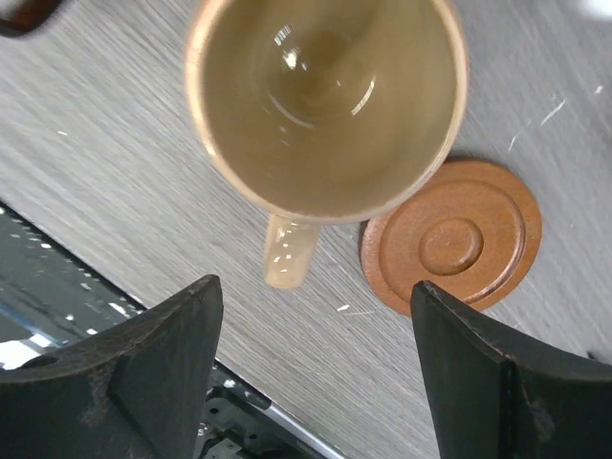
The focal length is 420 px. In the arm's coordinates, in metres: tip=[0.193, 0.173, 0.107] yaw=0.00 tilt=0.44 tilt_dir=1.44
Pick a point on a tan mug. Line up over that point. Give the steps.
Tan mug: at (327, 78)
Spot straight below the gripper: (307, 192)
Offset right in the picture ≈ 0.010 m
Offset up in the picture ≈ 0.062 m
Picture right, in the arm's axes = (cos(yaw), sin(yaw)) = (cos(0.00), sin(0.00)) = (1.000, 0.000)
Picture up, in the arm's axes = (-sin(yaw), cos(yaw)) = (0.000, 1.000)
Move = offset right * picture right + offset up * picture up = 0.010 * (1.000, 0.000) + 0.062 * (0.000, 1.000) = (0.010, 0.062) m
New position = tip + move = (0.193, 0.173) + (0.010, 0.062) = (0.203, 0.235) m
Distance to move = sqrt(0.010^2 + 0.062^2) = 0.063 m
Lined up to begin with (within 0.02 m)? 0.063 >= 0.02, so no
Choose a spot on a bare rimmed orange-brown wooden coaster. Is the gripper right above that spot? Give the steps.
Bare rimmed orange-brown wooden coaster: at (456, 239)
Spot straight below the gripper: (307, 192)
Offset right in the picture ≈ 0.090 m
Offset up in the picture ≈ -0.031 m
Picture right, in the arm's axes = (cos(yaw), sin(yaw)) = (cos(0.00), sin(0.00)) = (1.000, 0.000)
Picture up, in the arm's axes = (-sin(yaw), cos(yaw)) = (0.000, 1.000)
Move = offset right * picture right + offset up * picture up = 0.090 * (1.000, 0.000) + (-0.031) * (0.000, 1.000) = (0.090, -0.031) m
New position = tip + move = (0.193, 0.173) + (0.090, -0.031) = (0.283, 0.142) m
Distance to move = sqrt(0.090^2 + (-0.031)^2) = 0.095 m
Lined up (within 0.02 m)? 0.095 >= 0.02, so no
